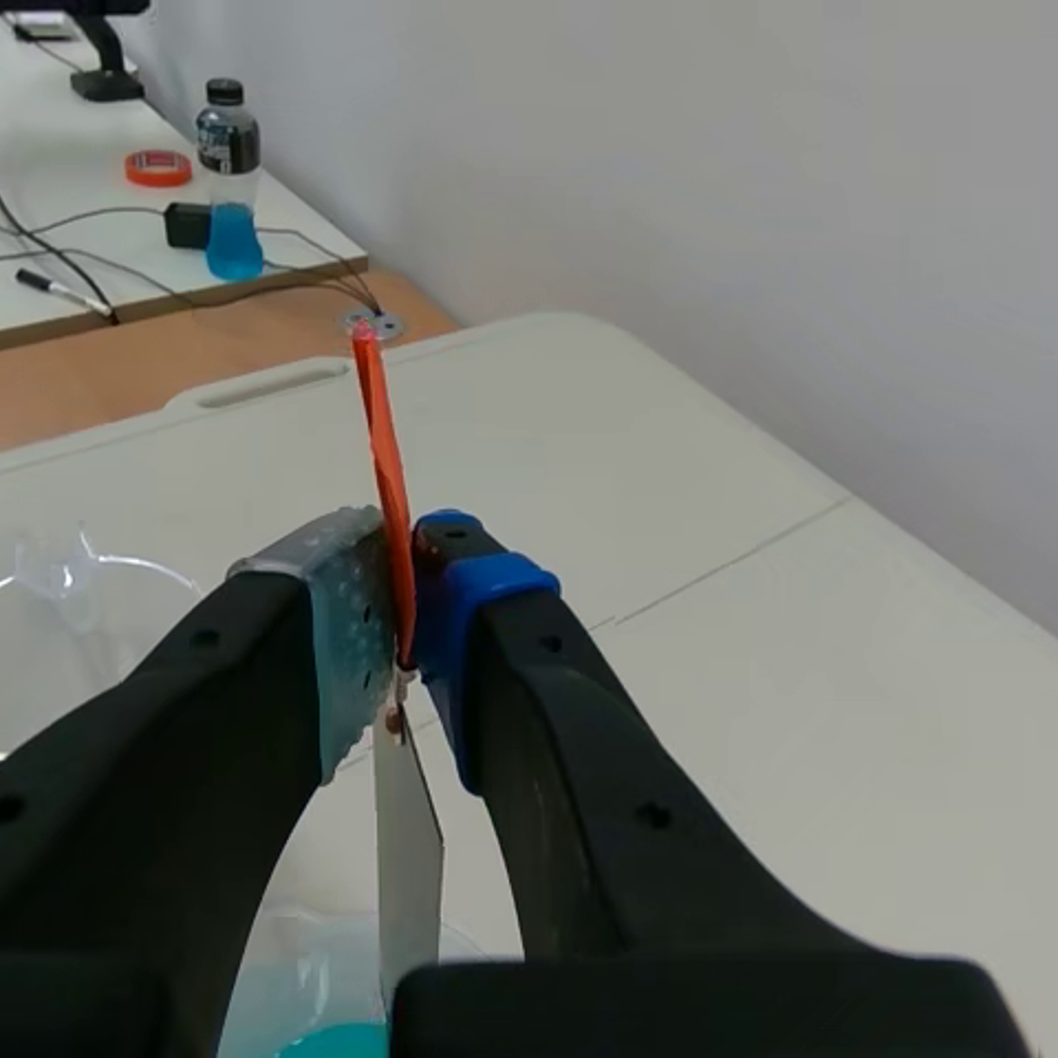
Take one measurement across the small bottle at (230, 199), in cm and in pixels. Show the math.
True size ≈ 22.2 cm
Edges: (226, 79), (233, 278)
Size in pixels = √((233 − 226)² + (278 − 79)²) = 199 px
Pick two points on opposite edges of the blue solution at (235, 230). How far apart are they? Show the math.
True size ≈ 8.7 cm
Edges: (235, 203), (235, 278)
Size in pixels = 278 − 203 = 75 px
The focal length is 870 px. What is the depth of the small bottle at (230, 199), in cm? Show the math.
Distance = focal length × true size ÷ size in pixels = 870 × 22.2 ÷ 199 = 97.1 cm
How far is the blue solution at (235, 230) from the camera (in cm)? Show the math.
Distance = focal length × true size ÷ size in pixels = 870 × 8.7 ÷ 75 = 100.9 cm
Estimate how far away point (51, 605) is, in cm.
40.6
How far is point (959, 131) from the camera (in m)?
0.545
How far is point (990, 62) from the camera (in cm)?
51.8
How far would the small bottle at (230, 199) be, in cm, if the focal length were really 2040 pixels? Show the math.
Distance = focal length × true size ÷ size in pixels = 2040 × 22.2 ÷ 199 = 227.6 cm
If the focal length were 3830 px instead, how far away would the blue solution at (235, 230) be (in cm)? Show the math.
Distance = focal length × true size ÷ size in pixels = 3830 × 8.7 ÷ 75 = 444.3 cm
